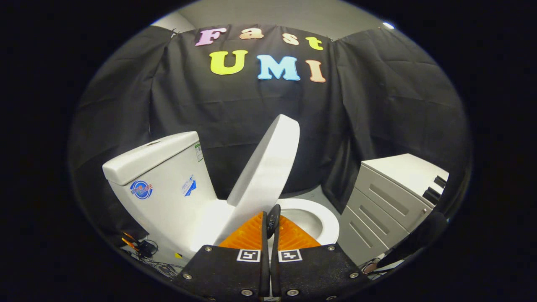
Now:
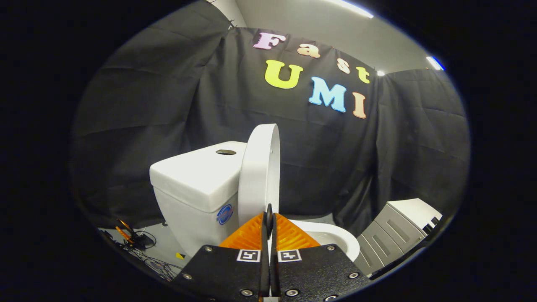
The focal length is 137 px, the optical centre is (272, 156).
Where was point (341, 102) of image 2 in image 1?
[293, 71]
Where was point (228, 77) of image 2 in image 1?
[177, 79]
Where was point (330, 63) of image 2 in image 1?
[276, 40]
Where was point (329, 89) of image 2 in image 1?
[278, 62]
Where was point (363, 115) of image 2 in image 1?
[322, 79]
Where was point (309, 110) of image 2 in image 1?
[261, 86]
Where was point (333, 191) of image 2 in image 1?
[313, 162]
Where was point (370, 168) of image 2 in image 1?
[345, 130]
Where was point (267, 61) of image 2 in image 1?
[211, 54]
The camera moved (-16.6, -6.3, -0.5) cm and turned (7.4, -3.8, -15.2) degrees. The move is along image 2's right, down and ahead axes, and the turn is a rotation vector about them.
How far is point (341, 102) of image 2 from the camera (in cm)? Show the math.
In image 1: (293, 71)
Lens distortion: too large to triangulate
Depth ≈ 99.6 cm
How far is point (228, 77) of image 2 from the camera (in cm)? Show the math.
In image 1: (177, 79)
Lens distortion: too large to triangulate
Depth ≈ 85.9 cm
